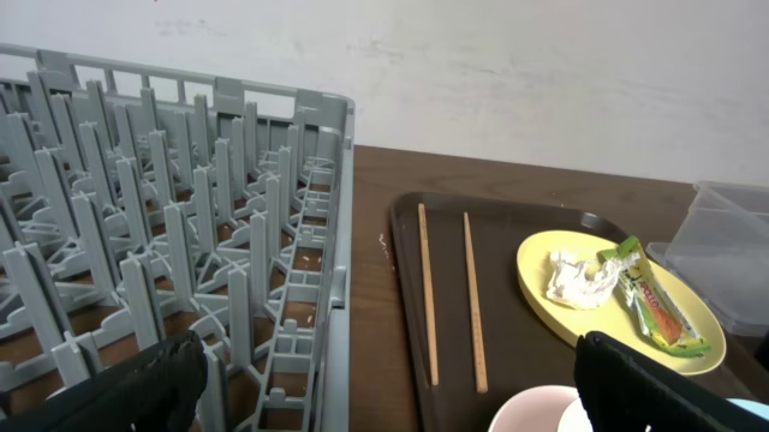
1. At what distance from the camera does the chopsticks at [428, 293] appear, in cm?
34.4
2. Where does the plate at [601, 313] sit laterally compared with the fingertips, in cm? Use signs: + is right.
19.8
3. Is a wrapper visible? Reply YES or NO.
YES
